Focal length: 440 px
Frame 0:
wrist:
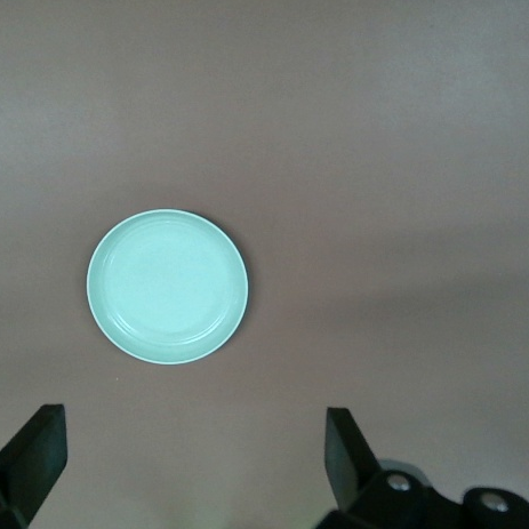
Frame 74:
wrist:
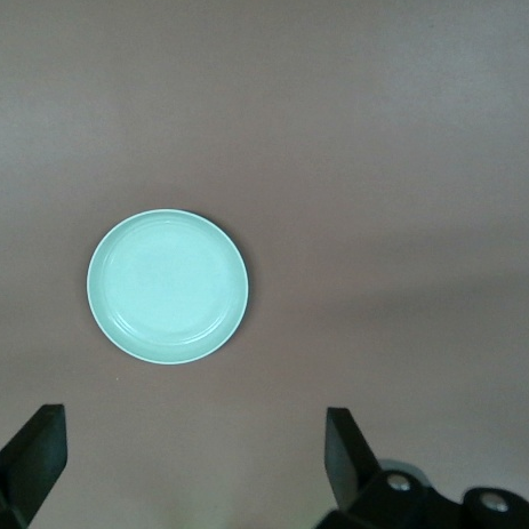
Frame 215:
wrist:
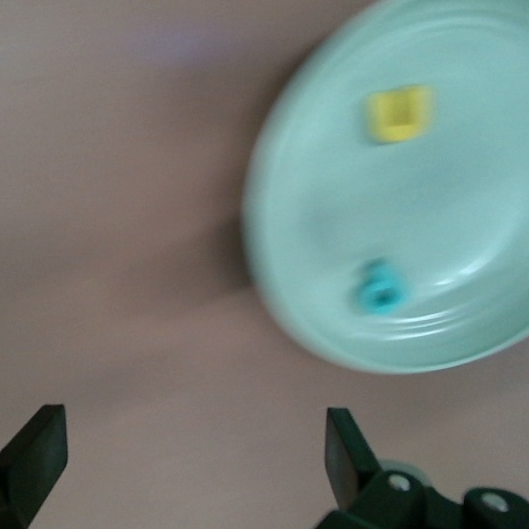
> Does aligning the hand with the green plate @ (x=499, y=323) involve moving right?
yes
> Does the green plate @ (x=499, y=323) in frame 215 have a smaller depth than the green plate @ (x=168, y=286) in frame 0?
yes
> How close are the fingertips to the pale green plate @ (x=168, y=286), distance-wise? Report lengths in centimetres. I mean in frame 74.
40.8 cm
